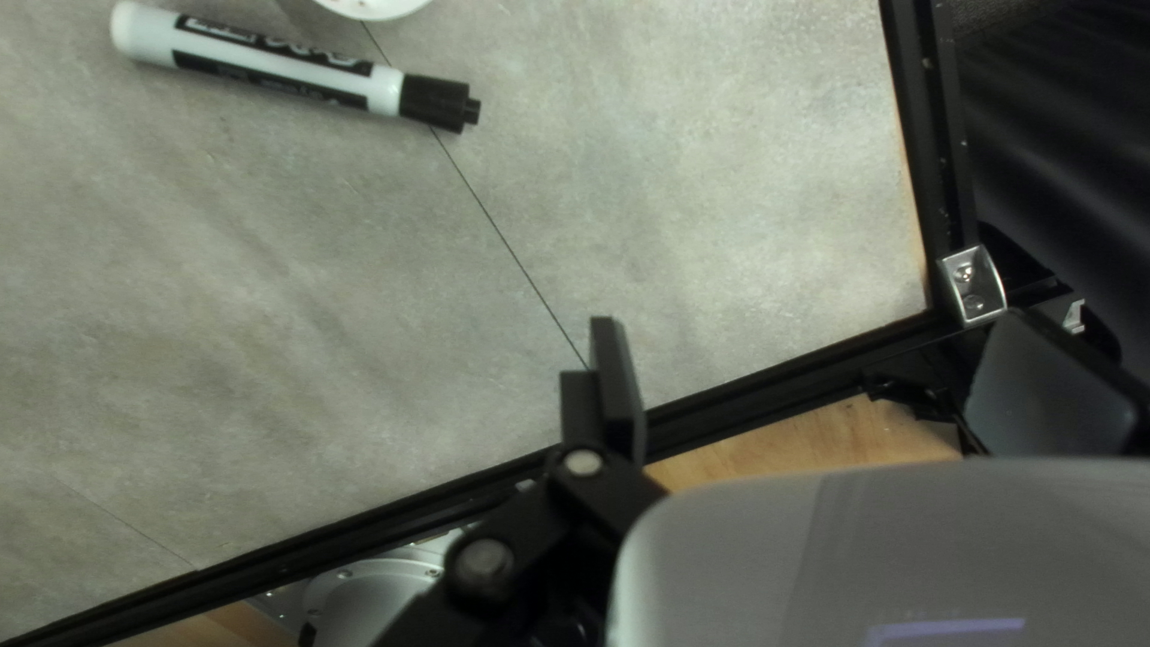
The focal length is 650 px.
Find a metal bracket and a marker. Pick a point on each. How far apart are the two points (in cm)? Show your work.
Metal bracket: pixel (976, 299), depth ≈ 28.4 cm
Marker: pixel (169, 39), depth ≈ 19.9 cm
Difference across the image ≈ 31.2 cm
Depth difference = 28.4 − 19.9 = 8.5 cm
Straight-line distance = √(difference across the image² + depth difference²) = √(31.2² + 8.5²) = 32.3 cm
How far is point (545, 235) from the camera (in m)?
0.27
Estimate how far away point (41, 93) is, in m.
0.22
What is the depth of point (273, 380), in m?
0.30
